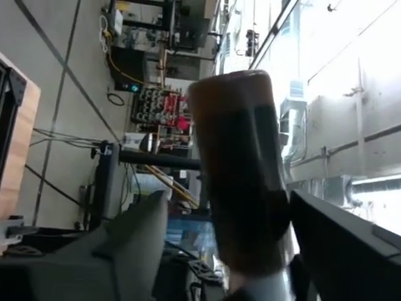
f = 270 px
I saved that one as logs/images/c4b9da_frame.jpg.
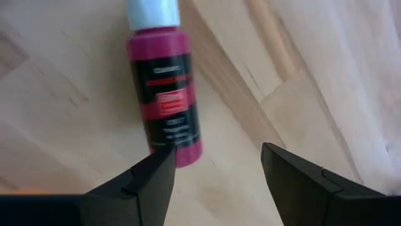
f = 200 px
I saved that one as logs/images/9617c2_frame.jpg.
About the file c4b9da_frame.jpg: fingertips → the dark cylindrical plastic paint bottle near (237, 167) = 2.1 cm
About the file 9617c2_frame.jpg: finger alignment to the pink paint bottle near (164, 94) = 2.9 cm left, 3.0 cm up
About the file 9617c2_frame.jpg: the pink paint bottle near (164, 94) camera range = 10.4 cm
